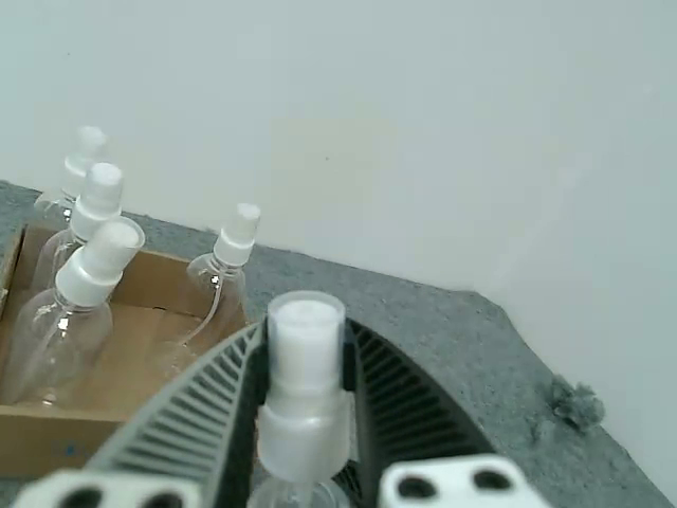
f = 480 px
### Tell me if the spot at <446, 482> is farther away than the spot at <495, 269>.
no

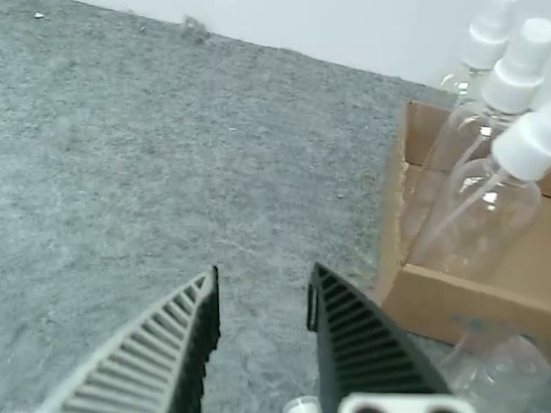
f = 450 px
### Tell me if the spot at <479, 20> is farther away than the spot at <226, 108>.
no

